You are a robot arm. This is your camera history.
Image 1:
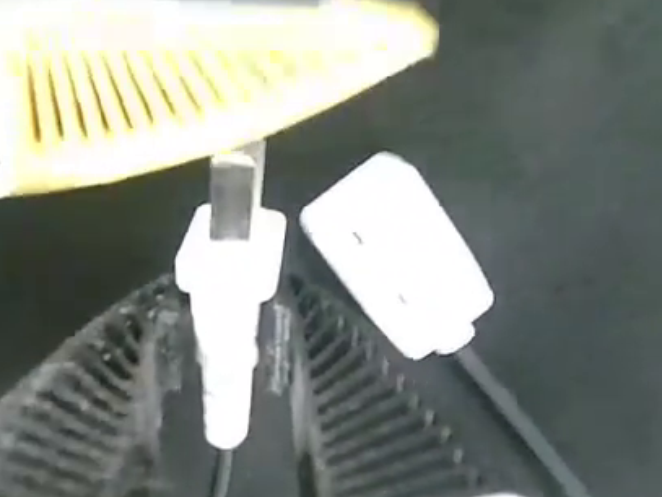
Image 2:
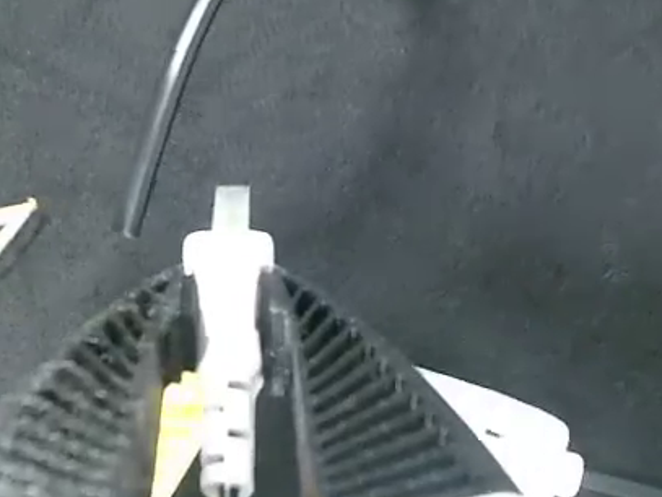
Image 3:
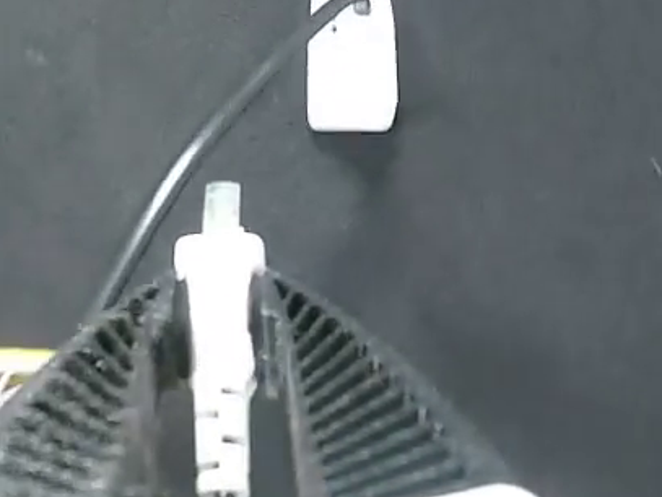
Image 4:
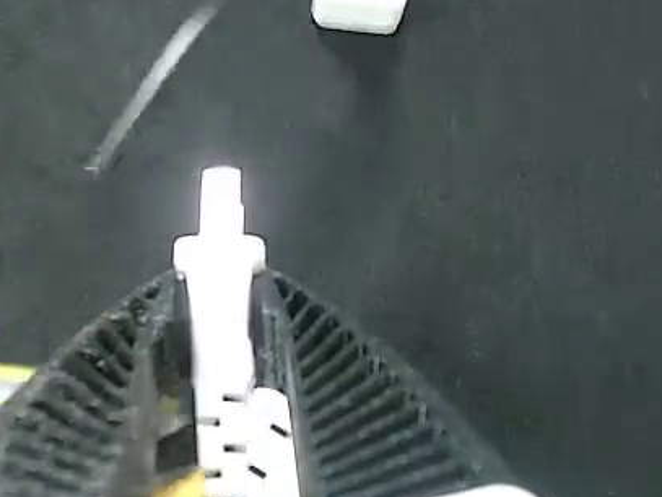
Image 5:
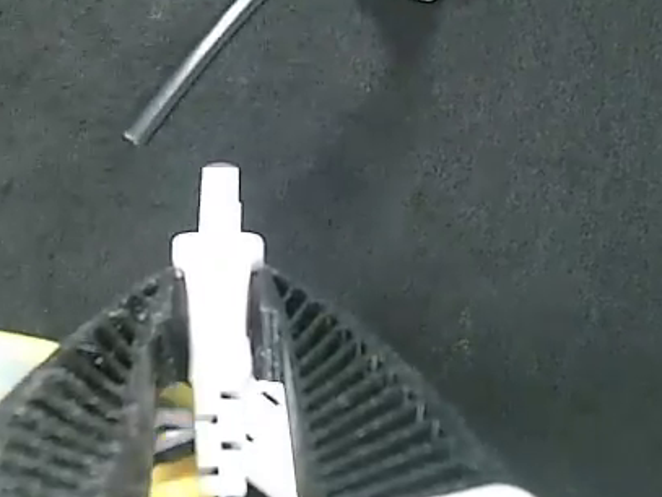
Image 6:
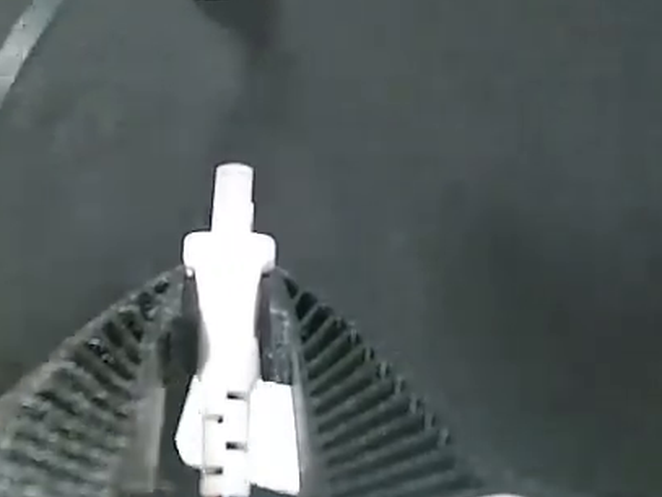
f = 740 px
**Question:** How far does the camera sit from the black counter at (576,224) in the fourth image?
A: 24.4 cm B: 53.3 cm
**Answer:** A

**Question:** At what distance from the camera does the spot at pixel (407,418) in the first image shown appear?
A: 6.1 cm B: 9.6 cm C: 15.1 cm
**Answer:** B

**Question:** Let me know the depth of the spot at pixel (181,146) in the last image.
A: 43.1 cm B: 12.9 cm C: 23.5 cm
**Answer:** C

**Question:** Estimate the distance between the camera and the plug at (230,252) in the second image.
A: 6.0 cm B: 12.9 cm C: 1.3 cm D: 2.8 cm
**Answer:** B

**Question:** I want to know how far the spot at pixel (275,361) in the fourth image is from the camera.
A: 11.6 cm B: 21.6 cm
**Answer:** A

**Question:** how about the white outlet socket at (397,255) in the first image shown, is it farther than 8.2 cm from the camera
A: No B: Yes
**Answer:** B

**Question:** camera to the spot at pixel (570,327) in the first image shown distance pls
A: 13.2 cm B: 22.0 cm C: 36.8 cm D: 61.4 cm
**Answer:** B

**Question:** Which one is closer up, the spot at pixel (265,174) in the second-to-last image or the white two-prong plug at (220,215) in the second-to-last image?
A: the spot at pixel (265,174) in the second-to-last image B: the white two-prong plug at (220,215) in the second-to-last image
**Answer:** B

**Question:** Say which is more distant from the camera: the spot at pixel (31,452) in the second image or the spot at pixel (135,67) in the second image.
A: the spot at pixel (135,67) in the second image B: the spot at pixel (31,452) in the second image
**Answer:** A

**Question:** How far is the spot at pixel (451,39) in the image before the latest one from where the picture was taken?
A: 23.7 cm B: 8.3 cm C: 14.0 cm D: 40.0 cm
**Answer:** A

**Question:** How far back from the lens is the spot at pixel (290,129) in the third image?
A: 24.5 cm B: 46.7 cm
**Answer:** A

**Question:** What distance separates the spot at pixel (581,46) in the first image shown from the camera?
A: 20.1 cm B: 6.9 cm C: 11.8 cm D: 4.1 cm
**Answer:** A

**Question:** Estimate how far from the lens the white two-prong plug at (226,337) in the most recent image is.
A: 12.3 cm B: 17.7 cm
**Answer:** A

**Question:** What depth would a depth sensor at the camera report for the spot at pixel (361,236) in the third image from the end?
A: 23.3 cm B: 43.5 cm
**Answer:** A

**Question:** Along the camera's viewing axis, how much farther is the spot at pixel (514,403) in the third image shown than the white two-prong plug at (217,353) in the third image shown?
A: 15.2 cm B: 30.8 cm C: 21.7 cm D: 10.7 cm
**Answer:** D

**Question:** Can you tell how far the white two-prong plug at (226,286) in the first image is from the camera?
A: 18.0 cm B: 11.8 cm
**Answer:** B

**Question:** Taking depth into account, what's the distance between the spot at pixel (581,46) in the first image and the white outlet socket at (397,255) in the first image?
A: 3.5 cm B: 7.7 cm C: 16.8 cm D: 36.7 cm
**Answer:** B

